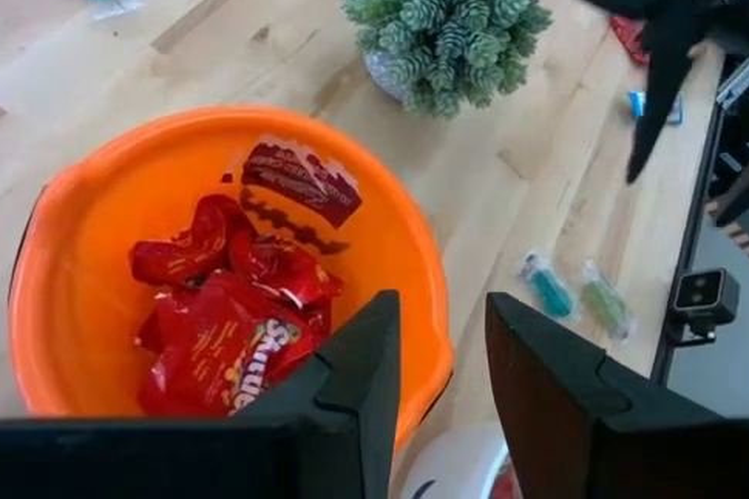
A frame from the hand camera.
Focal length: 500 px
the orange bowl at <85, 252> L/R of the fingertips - left
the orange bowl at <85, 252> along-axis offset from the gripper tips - 9 cm
